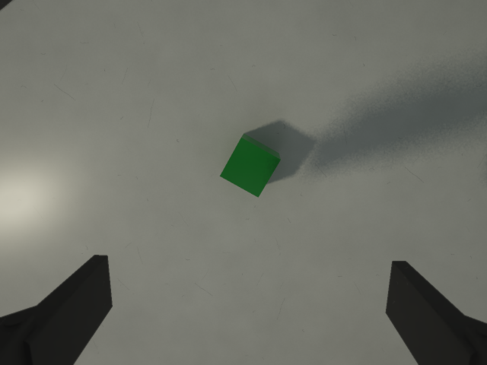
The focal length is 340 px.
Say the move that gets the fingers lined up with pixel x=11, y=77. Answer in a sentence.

Shift it 0.148 m left and 0.080 m up.

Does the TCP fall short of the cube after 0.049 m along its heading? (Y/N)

Y

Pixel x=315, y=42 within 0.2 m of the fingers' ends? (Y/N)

Y

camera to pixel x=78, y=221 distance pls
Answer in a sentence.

I'd estimate 0.229 m.

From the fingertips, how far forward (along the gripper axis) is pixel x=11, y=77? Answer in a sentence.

I'd say 0.103 m.

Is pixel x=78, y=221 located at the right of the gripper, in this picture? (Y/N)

N

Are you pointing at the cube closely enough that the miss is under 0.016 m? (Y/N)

N

